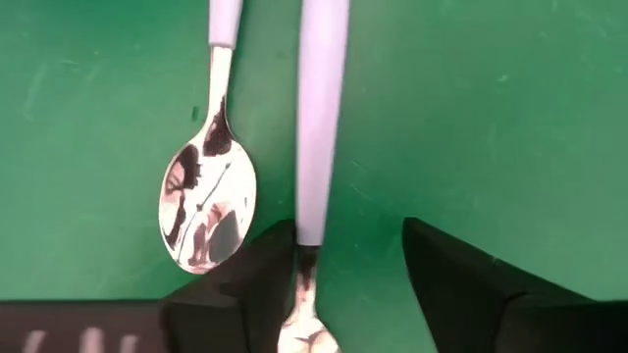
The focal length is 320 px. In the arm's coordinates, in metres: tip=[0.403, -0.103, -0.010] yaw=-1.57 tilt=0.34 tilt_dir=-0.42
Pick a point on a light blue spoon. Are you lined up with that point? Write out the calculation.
Light blue spoon: pixel (319, 117)
Where the gripper would land: (346, 234)
Gap right in the picture: about -0.012 m
Gap up in the picture: about 0.037 m
Picture right, in the arm's axes = (cos(yaw), sin(yaw)) = (cos(-1.57), sin(-1.57)) = (0.001, -1.000)
Picture up, in the arm's axes = (-sin(yaw), cos(yaw)) = (1.000, 0.001)
Move = gap right * picture right + gap up * picture up = -0.012 * (0.001, -1.000) + 0.037 * (1.000, 0.001) = (0.037, 0.012) m
Target = tip + move = (0.403, -0.103) + (0.037, 0.012) = (0.440, -0.091) m
Distance to move = sqrt(0.037^2 + 0.012^2) = 0.039 m
Lined up (within 0.02 m)? 0.039 >= 0.02, so no
